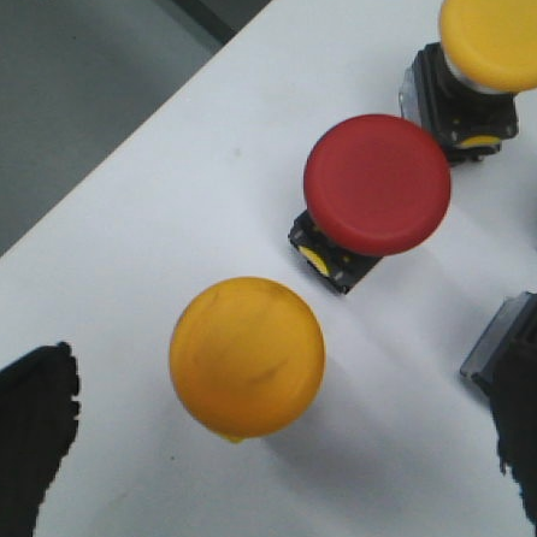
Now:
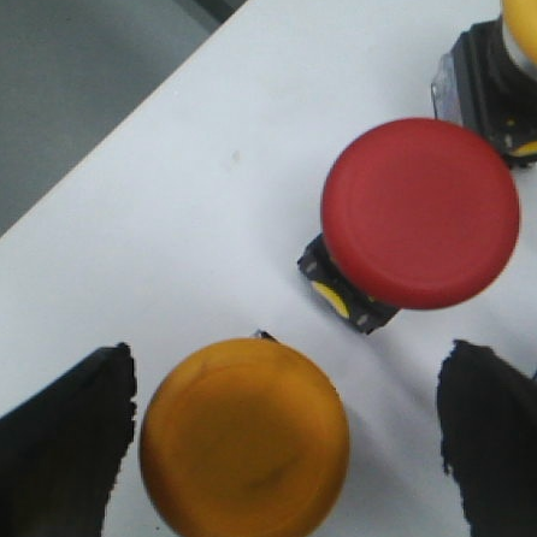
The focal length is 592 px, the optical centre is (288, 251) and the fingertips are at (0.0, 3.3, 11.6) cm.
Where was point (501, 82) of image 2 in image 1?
[446, 90]
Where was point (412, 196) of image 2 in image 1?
[371, 171]
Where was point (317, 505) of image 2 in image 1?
[301, 396]
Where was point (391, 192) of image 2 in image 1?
[355, 167]
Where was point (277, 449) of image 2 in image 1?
[270, 355]
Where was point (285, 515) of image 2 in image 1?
[277, 403]
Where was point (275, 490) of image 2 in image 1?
[268, 384]
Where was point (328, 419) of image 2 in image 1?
[308, 333]
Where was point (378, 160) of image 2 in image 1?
[345, 144]
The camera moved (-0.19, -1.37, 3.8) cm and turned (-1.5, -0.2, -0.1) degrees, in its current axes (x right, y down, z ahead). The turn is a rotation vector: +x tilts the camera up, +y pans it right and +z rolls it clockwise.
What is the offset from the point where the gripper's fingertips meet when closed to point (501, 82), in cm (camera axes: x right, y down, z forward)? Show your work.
Same point in image 1: (446, 90)
Lens distortion: small
Without the rotation = (446, 90) rotated by (1.5, 0.2, 0.1) degrees = (450, 73)
Parallax in x = 450 − 501 = -51 px
Pixels from centre = 450 − 288 = 162 px
Depth = (focal length × move right − pixels from centre × move ahead) ÷ parallax = (592 × (-0.19) − 162 × 3.8) ÷ (-51) = (-112.48 − 615.6) ÷ (-51) = -728.08 ÷ (-51) = 14.3 cm
Right of the camera = (x − centre x) × depth ÷ focal length = (501 − 288) × 14.3 ÷ 592 = 5.1 cm
Down from the camera = (y − centre y) × depth ÷ focal length = (82 − 251) × 14.3 ÷ 592 = -4.1 cm
Offset = (right, down, depth) − fingertips = (5.1, -4.1, 14.3) − (0.0, 3.3, 11.6) = (5.1, -7.4, 2.7) cm
Would the fingertips close on that exact spot? no
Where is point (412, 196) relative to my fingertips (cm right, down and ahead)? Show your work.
Same point in image 1: (371, 171)
Lens distortion: small
Without the rotation = (371, 171) rotated by (1.5, 0.2, 0.1) degrees = (374, 155)
Parallax in y = 155 − 196 = -41 px
Pixels from centre = 155 − 251 = -96 px
Depth = (focal length × move down − pixels from centre × move ahead) ÷ parallax = (592 × (-1.37) − (-96) × 3.8) ÷ (-41) = (-811.04 − (-364.8)) ÷ (-41) = -446.24 ÷ (-41) = 10.9 cm
Right of the camera = (x − centre x) × depth ÷ focal length = (412 − 288) × 10.9 ÷ 592 = 2.3 cm
Down from the camera = (y − centre y) × depth ÷ focal length = (196 − 251) × 10.9 ÷ 592 = -1.0 cm
Offset = (right, down, depth) − fingertips = (2.3, -1.0, 10.9) − (0.0, 3.3, 11.6) = (2.3, -4.3, -0.7) cm
Would the fingertips close on that exact spot? no
